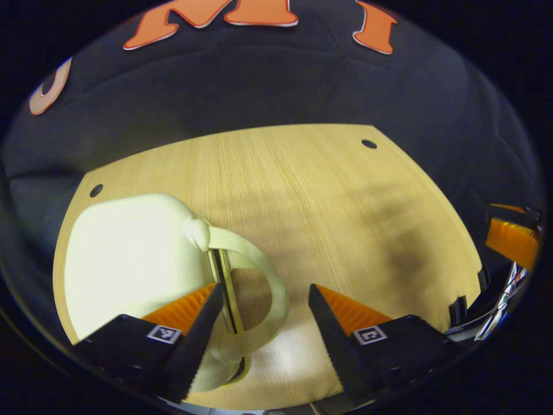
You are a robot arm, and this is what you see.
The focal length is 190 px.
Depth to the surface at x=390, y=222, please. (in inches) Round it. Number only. 14
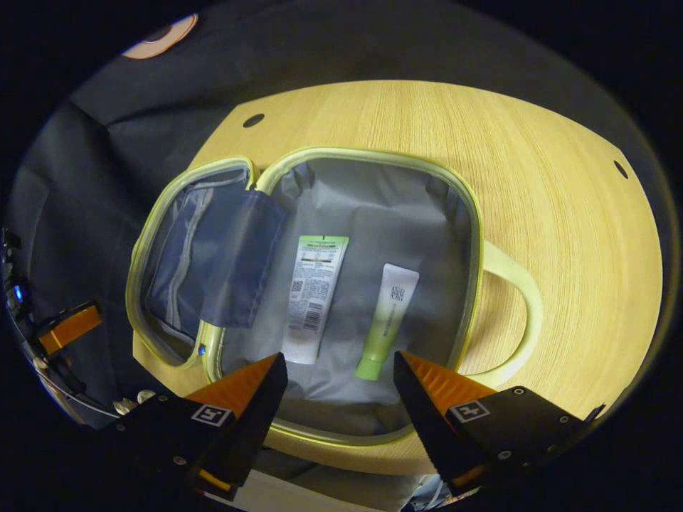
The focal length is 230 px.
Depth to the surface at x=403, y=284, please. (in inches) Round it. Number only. 8
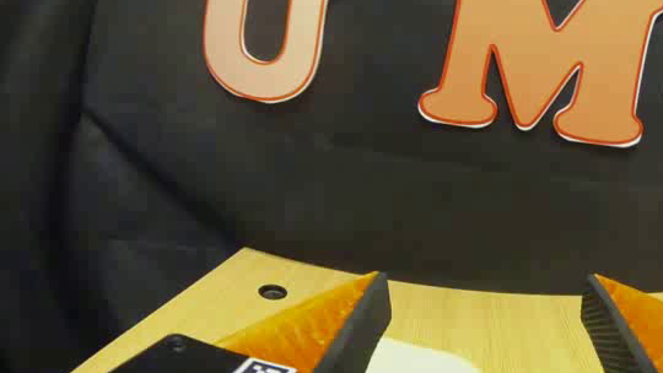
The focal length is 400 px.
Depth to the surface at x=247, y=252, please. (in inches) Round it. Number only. 40
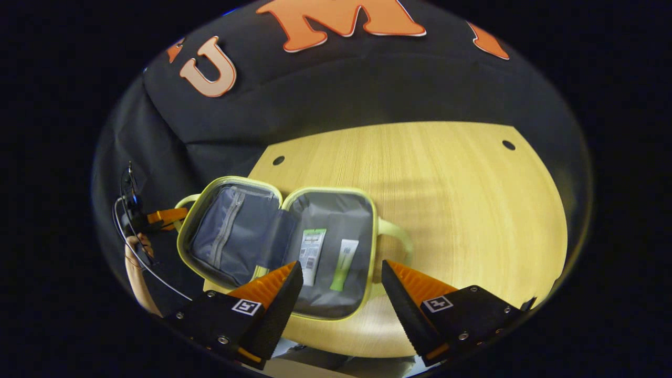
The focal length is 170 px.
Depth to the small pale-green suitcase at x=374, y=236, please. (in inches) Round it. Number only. 10
